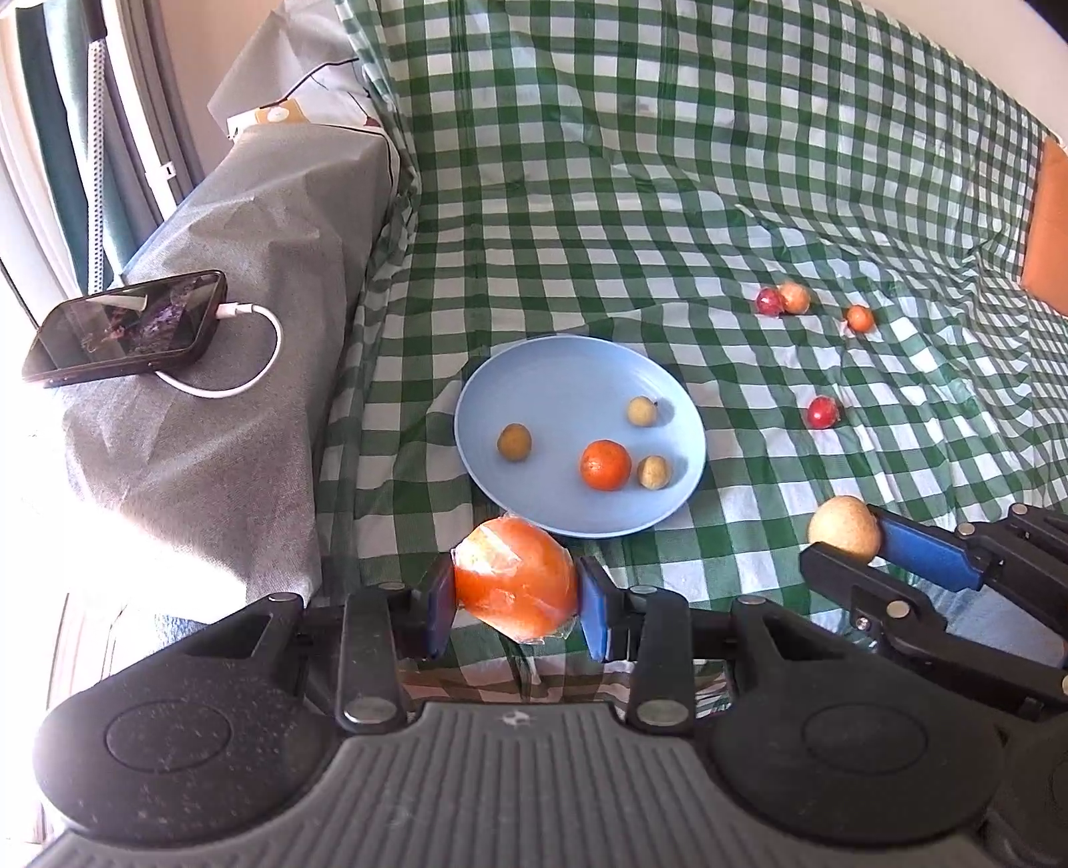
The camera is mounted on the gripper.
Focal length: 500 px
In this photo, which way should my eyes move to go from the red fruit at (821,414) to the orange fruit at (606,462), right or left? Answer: Left
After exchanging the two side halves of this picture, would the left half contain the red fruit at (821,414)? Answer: Yes
